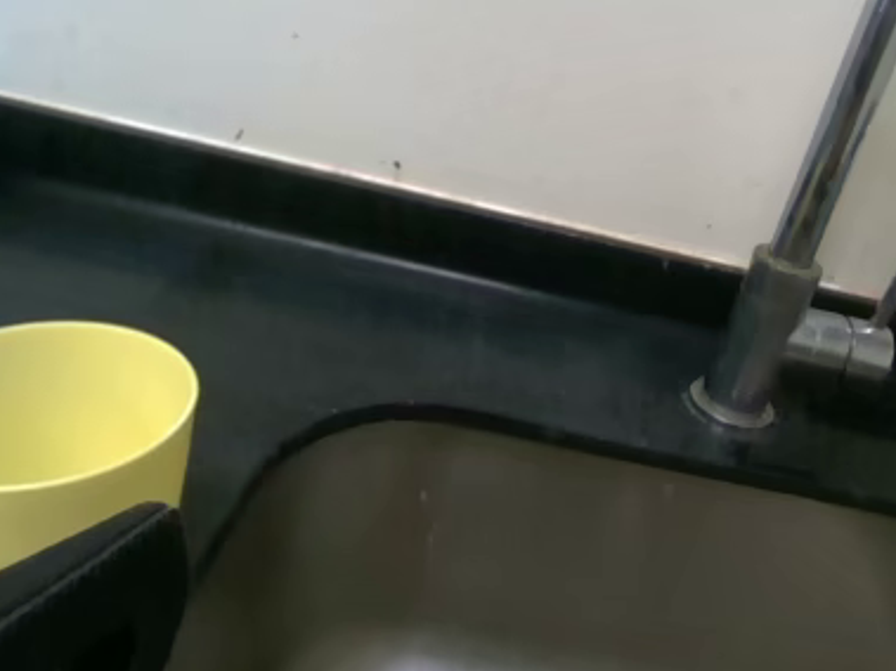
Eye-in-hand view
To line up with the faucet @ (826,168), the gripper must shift right.
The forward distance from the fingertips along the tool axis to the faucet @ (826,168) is 29.9cm.
